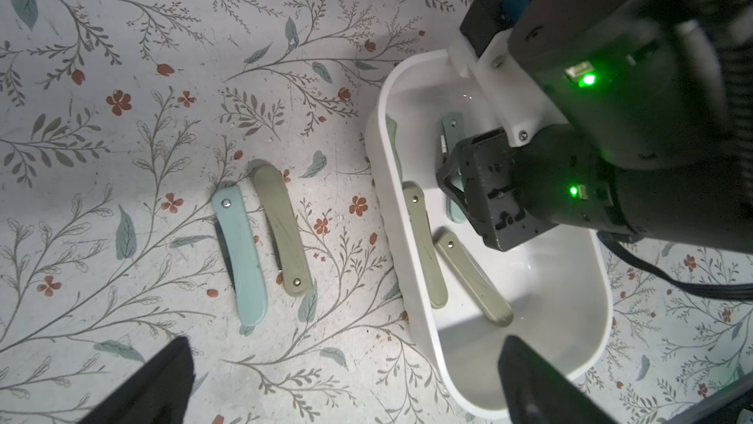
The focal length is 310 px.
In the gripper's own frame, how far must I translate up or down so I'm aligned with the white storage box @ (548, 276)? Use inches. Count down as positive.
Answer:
5
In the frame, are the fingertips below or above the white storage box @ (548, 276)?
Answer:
below
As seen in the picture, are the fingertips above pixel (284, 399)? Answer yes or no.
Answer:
yes
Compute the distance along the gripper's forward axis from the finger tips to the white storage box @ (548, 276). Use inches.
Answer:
6
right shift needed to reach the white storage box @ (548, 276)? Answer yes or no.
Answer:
yes
